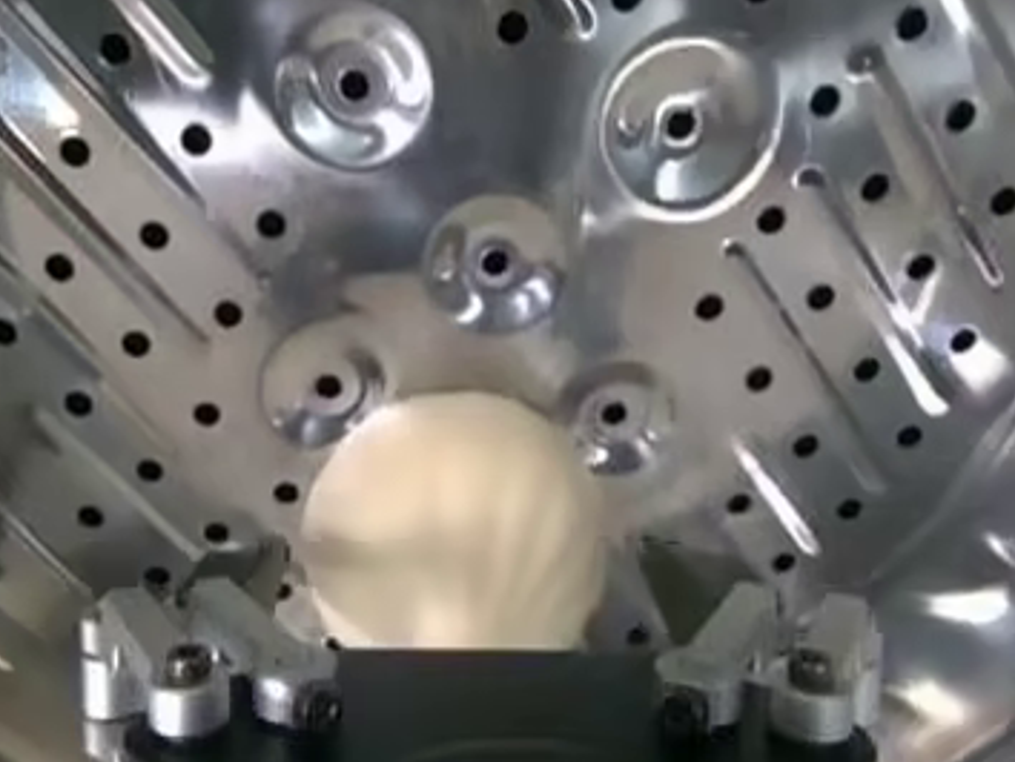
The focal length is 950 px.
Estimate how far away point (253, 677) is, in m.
0.157
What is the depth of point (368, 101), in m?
0.207
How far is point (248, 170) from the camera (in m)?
0.213
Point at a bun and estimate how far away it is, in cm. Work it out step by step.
Location: (448, 525)
Edge pixels: (302, 519), (609, 519)
Size in the image = 609 - 302 = 307 px
True size ≈ 7.9 cm
Distance = focal length * true size / size in the image = 950 * 7.9 / 307 = 24.4 cm
